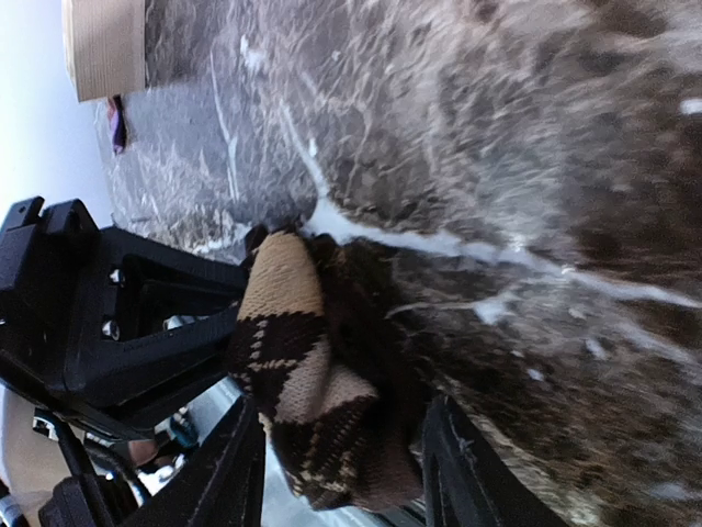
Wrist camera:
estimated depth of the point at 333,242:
12.0 cm
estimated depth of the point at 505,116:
6.4 cm
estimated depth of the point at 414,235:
9.3 cm
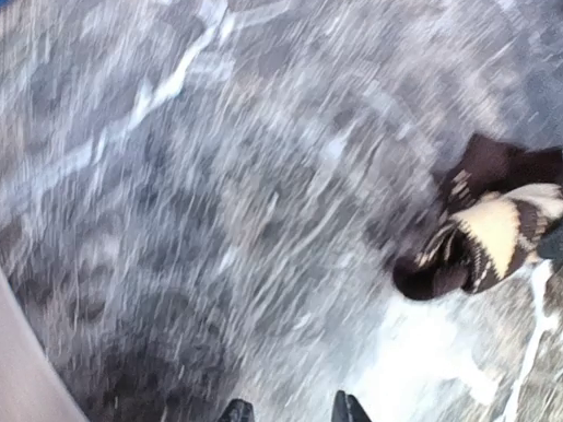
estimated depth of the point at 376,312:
15.6 cm
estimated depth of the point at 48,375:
13.0 cm
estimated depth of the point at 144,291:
14.8 cm
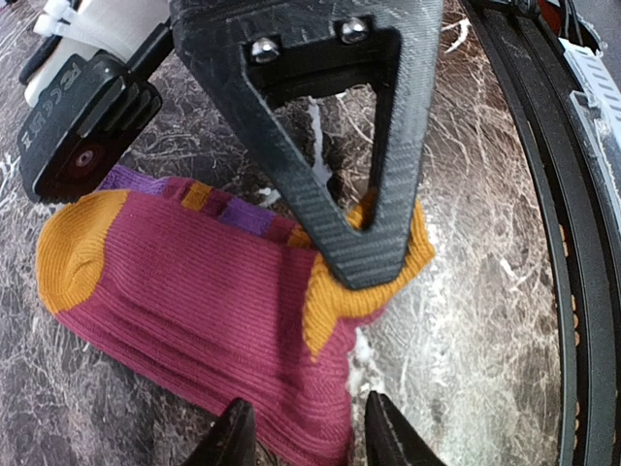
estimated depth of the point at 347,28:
6.4 cm
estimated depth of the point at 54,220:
12.3 cm
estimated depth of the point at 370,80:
9.0 cm
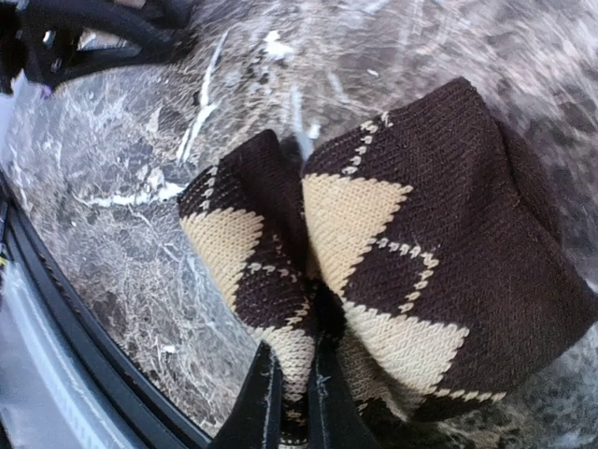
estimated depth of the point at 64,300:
20.2 cm
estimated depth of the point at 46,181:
24.4 cm
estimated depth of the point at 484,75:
8.2 cm
